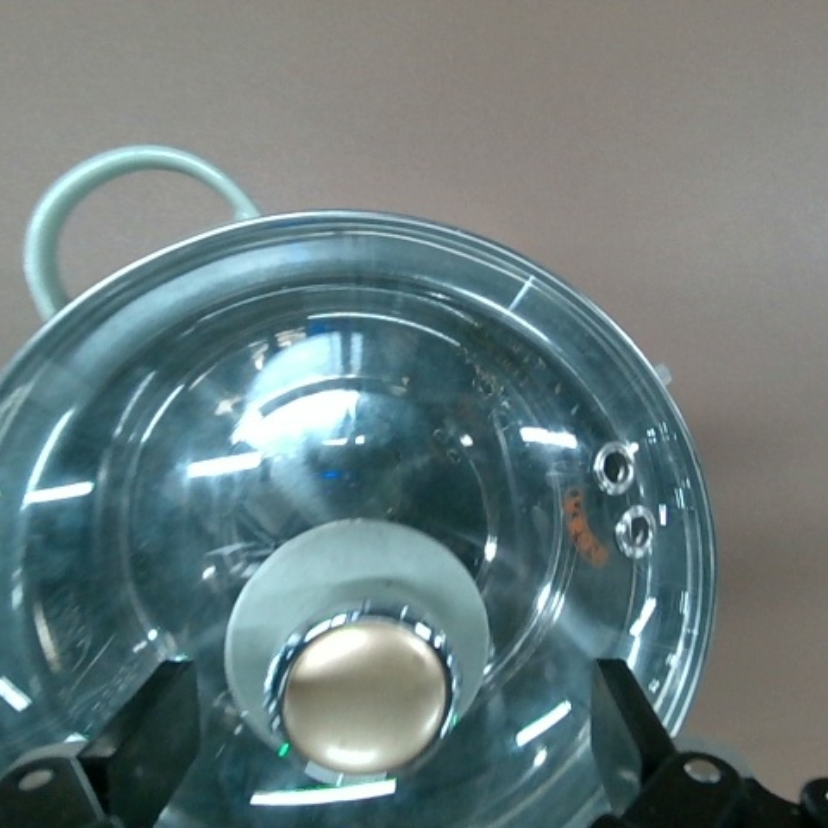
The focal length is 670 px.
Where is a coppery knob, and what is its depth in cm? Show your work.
Location: (366, 697)
Endpoints: (284, 720), (448, 673)
Apparent size = sqrt((448 - 284)^2 + (720 - 673)^2) = 171 px
Actual size ≈ 3.7 cm
Depth = focal length * actual size / apparent size = 670 * 3.7 / 171 = 14.5 cm
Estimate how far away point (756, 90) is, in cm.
35.1
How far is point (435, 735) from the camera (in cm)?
15.1
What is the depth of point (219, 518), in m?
0.214
